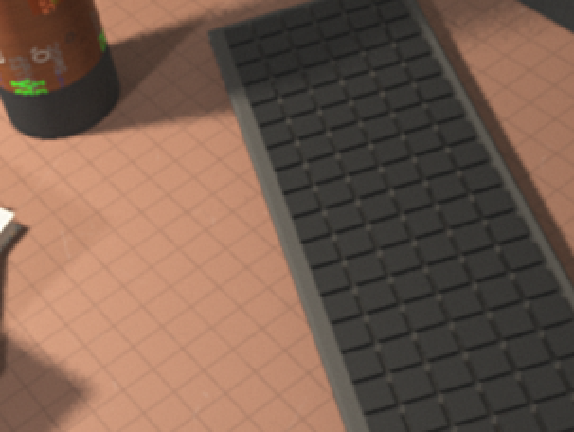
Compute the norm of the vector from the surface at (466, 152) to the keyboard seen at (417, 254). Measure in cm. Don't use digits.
seven centimetres
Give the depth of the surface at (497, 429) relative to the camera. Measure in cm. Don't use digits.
fifty-eight centimetres
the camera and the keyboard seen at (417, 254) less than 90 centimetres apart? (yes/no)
yes
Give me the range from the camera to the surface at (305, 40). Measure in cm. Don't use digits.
seventy-eight centimetres
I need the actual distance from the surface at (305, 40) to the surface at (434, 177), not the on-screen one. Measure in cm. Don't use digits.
fourteen centimetres
